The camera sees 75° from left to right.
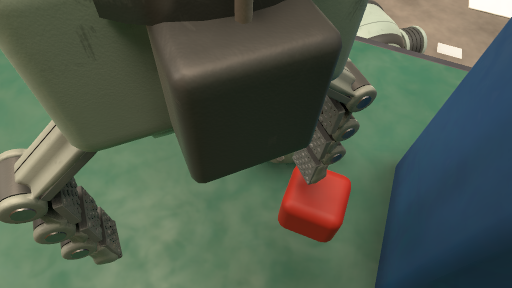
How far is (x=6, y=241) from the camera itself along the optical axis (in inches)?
13.00

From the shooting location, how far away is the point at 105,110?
0.076m

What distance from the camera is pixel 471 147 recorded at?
22.3 cm

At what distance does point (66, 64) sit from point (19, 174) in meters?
0.071

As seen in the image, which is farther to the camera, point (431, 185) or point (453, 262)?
point (431, 185)

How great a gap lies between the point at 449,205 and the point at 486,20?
2.115m

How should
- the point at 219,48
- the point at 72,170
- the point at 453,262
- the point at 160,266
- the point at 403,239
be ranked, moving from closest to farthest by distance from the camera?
the point at 219,48
the point at 72,170
the point at 453,262
the point at 403,239
the point at 160,266

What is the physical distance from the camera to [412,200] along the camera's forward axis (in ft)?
0.987

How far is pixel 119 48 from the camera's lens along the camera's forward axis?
0.213 ft

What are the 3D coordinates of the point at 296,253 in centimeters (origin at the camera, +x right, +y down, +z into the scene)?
(4.1, 11.1, 33.7)

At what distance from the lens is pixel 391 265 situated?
297 mm

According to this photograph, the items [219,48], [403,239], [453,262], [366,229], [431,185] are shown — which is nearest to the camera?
[219,48]

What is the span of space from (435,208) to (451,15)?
2025mm

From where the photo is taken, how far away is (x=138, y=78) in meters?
0.072

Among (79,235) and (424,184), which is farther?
(424,184)

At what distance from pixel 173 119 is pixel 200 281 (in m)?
0.283

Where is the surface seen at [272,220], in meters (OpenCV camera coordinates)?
(0.018, 0.081, 0.355)

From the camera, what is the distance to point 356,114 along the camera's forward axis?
0.443 meters

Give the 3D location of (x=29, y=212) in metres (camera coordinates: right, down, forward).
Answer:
(-0.078, 0.024, 0.115)

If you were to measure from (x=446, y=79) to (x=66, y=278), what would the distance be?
53.7cm

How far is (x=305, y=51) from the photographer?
57 mm

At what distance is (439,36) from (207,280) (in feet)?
6.178

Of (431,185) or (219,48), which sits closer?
(219,48)
